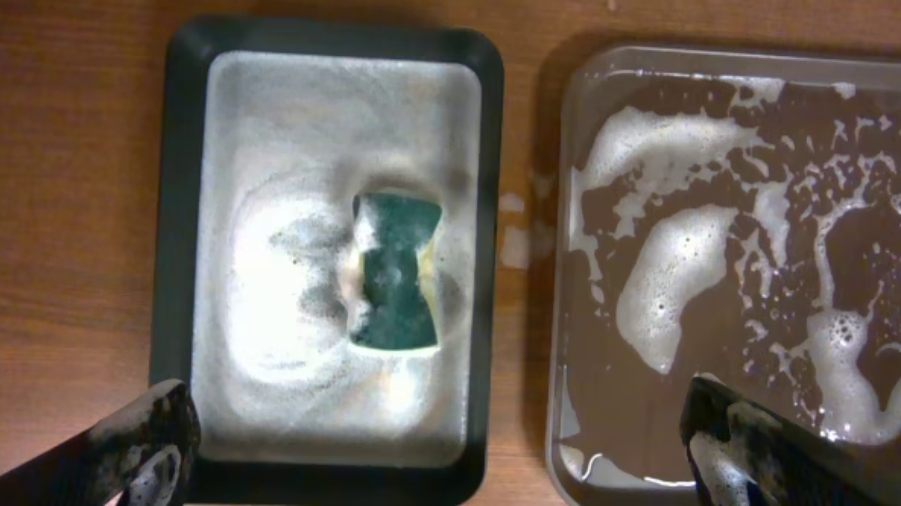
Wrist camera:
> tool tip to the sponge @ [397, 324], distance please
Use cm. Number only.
18.8
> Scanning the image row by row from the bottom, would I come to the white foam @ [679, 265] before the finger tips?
no
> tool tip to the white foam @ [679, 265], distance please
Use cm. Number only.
27.6
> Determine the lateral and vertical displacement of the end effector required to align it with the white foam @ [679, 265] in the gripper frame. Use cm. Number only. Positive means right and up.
15.6, -8.8
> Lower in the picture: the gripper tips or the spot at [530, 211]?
the gripper tips
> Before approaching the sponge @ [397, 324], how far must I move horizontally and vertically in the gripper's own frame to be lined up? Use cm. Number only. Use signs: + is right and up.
-2.5, -9.7
